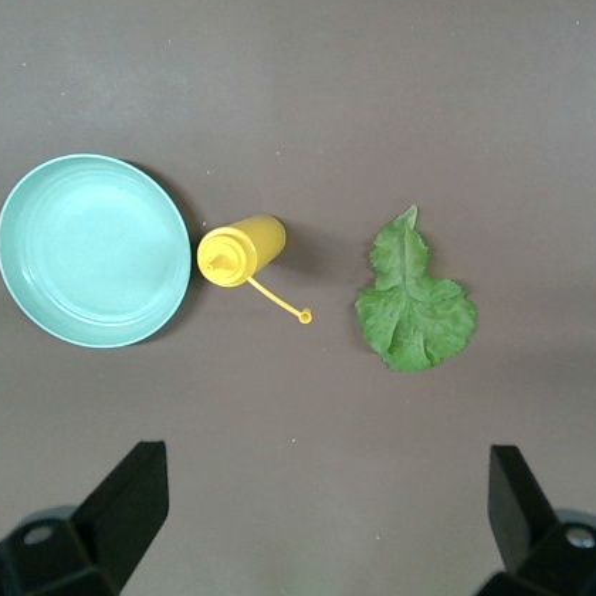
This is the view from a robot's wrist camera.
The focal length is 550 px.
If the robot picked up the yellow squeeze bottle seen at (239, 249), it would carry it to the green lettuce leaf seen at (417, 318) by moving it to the right in the frame.
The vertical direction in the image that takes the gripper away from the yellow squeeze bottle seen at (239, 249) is down.
